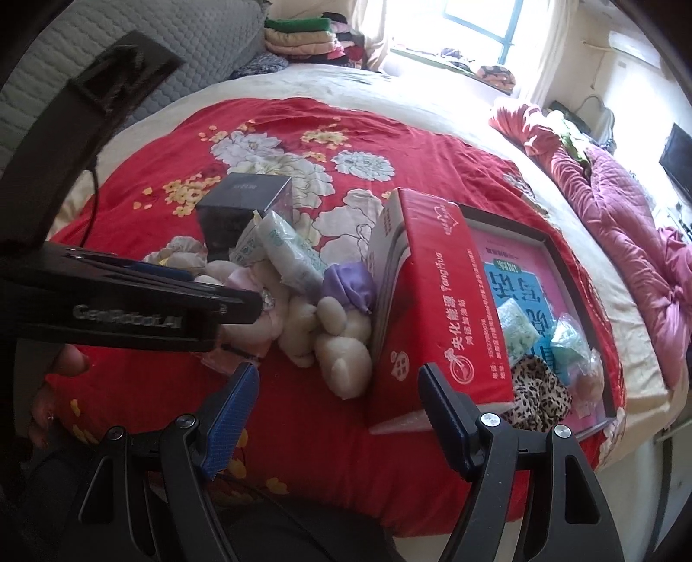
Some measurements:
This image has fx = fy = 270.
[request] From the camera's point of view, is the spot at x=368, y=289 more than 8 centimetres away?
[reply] Yes
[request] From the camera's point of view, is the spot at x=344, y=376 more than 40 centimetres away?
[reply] No
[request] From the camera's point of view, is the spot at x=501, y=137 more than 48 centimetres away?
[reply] Yes
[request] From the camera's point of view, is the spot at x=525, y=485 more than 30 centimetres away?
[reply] No
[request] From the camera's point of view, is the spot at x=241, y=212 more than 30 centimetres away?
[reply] No
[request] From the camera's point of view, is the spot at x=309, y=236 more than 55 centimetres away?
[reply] No
